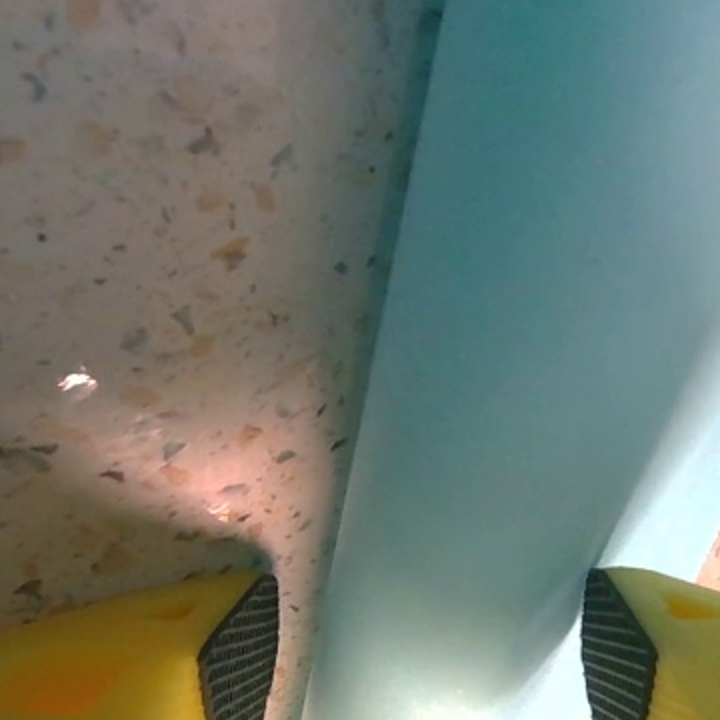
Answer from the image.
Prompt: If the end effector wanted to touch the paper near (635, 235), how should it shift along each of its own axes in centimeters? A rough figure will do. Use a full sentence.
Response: Expressed in the hand's own frame, the displacement to the paper near (635, 235) is 2 cm right, 5 cm up and 0 cm forward.

